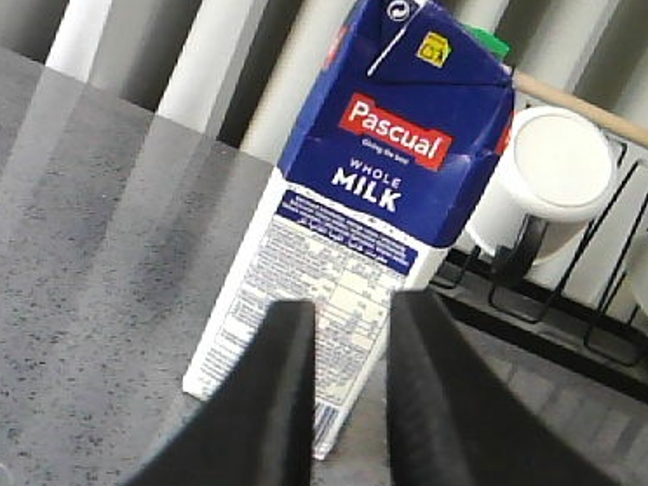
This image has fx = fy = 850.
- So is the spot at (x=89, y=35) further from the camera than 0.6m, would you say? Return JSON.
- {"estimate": true}
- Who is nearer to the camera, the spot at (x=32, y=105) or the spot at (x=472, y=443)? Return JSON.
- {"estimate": "spot at (x=472, y=443)"}
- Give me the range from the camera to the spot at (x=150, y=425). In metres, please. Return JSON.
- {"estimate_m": 0.365}
